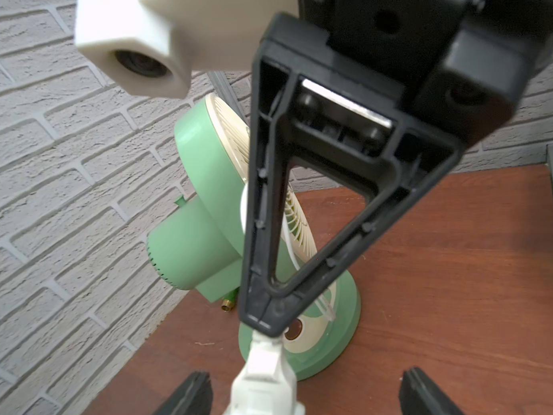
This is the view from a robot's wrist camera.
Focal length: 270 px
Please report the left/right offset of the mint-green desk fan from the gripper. 130 mm to the left, more or less.
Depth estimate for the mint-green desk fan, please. That's 308 mm.
